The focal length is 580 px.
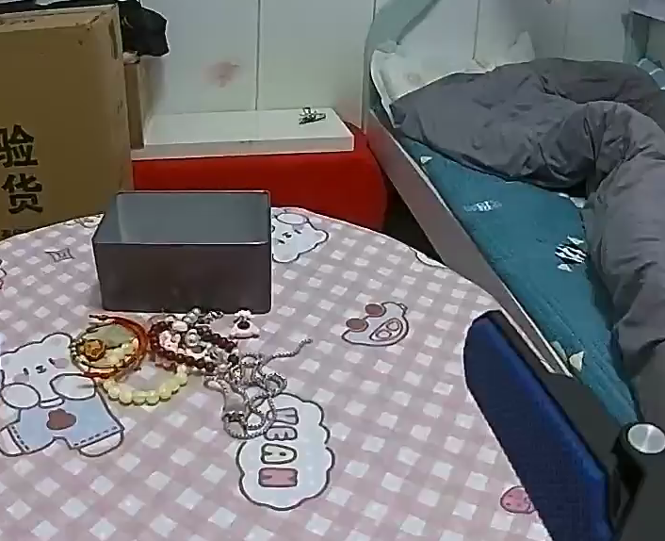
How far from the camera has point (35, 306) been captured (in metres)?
0.457

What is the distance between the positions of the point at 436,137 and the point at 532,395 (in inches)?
60.66

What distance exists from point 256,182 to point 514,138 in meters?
0.751

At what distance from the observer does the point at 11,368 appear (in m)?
0.391

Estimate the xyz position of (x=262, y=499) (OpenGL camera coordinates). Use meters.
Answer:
(-0.036, -0.138, -0.329)

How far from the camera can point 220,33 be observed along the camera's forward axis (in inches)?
69.63

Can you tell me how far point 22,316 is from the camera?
443 mm

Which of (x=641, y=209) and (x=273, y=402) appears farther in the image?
(x=641, y=209)

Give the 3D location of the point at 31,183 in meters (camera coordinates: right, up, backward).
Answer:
(-0.690, 0.184, -1.205)

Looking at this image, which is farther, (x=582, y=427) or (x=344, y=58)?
(x=344, y=58)

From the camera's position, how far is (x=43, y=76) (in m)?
1.075

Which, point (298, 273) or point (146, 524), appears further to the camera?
point (298, 273)

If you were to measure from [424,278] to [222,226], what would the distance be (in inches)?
7.54

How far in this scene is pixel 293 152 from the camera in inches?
67.21

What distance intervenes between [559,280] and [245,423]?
0.836 meters

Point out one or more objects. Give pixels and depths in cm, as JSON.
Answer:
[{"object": "open grey metal tin", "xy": [185, 266], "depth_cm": 44.9}]

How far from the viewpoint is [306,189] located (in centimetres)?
173.9

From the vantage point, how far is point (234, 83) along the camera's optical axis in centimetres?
187.0
